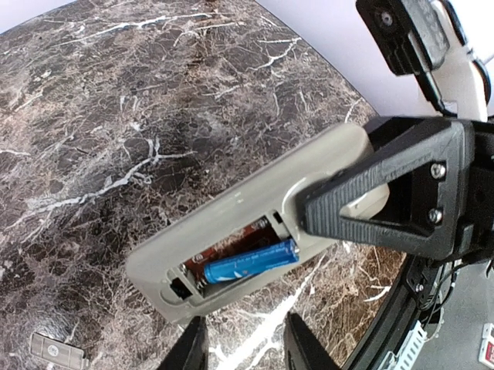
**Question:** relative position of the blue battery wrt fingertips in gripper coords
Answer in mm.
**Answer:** 4 millimetres right, 14 millimetres up and 23 millimetres forward

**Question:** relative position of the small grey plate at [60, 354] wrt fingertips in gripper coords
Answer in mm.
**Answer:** 169 millimetres left, 125 millimetres down and 29 millimetres forward

